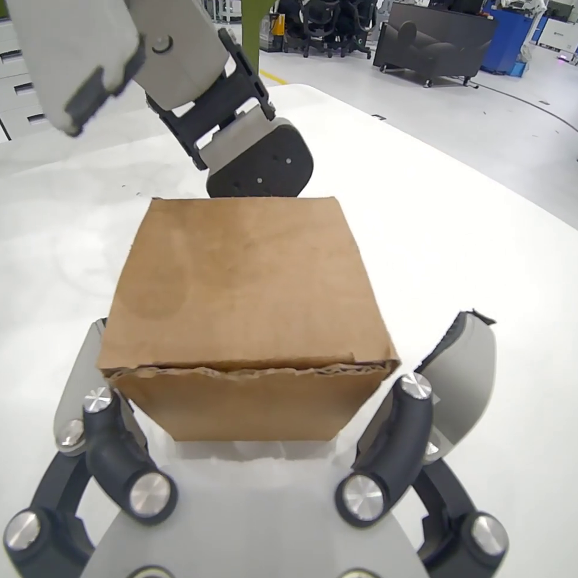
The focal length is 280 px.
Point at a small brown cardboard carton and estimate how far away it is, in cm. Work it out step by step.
Location: (245, 324)
Edge pixels: (108, 320), (381, 318)
Size in the image = √((381 − 108)² + (320 − 318)²) = 273 px
Actual size ≈ 7.8 cm
Distance = focal length × actual size / size in the image = 280 × 7.8 / 273 = 8.0 cm
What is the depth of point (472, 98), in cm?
282.6
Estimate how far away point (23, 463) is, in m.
0.13
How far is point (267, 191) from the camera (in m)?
0.16
